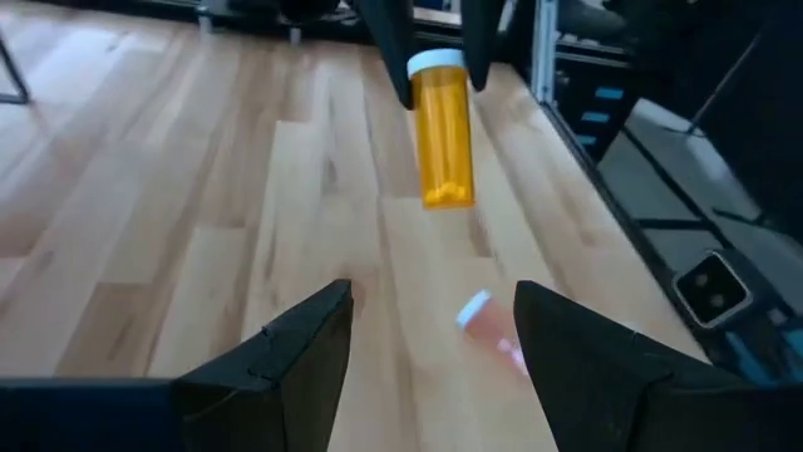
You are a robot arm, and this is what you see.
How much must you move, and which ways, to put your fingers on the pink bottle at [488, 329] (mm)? right by 46; down by 99; forward by 135
